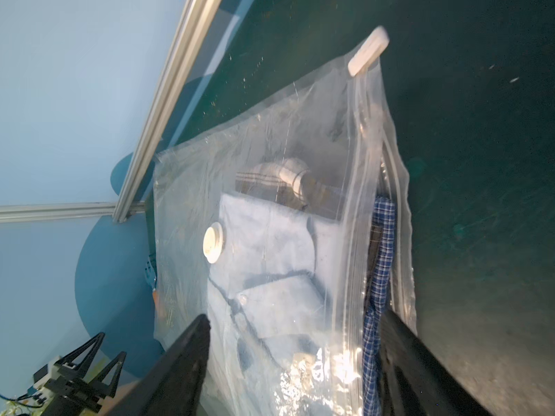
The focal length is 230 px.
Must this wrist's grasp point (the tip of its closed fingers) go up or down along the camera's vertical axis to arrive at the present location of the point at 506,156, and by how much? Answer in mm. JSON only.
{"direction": "up", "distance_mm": 79}

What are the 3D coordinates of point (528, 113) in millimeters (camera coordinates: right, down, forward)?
(155, -55, 138)

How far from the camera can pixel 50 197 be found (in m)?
0.728

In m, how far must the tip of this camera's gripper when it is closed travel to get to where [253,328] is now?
0.154

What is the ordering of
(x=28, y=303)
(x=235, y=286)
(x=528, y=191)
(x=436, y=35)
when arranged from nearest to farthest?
(x=528, y=191) < (x=436, y=35) < (x=235, y=286) < (x=28, y=303)

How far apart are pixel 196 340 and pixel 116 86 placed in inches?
20.46

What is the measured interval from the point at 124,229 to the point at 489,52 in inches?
41.33

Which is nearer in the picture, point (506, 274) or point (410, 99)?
point (506, 274)

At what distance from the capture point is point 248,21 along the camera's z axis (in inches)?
13.81

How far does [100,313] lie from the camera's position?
0.781 m

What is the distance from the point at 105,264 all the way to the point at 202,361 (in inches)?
36.89

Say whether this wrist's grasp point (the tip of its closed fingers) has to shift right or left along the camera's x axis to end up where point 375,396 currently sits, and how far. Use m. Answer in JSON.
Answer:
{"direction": "right", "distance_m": 0.031}

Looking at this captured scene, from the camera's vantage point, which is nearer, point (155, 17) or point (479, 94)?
point (479, 94)

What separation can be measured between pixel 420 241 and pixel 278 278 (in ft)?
0.406

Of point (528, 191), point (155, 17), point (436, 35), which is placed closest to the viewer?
point (528, 191)

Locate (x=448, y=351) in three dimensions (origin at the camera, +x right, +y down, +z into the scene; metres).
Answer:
(0.129, 0.101, 0.174)

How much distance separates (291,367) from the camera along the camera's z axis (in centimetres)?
20.0

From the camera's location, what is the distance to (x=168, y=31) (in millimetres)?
373

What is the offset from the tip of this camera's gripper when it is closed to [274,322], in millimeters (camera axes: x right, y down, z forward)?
(-6, 48, 118)

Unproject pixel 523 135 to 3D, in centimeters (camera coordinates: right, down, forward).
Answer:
(15.4, -4.2, 14.0)

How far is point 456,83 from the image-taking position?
164 mm

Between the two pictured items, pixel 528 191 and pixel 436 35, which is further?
pixel 436 35

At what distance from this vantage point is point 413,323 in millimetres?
191

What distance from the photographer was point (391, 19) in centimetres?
19.6

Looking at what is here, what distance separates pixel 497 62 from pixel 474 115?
3.2cm

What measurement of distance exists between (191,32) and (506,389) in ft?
1.559

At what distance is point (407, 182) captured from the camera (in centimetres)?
19.1
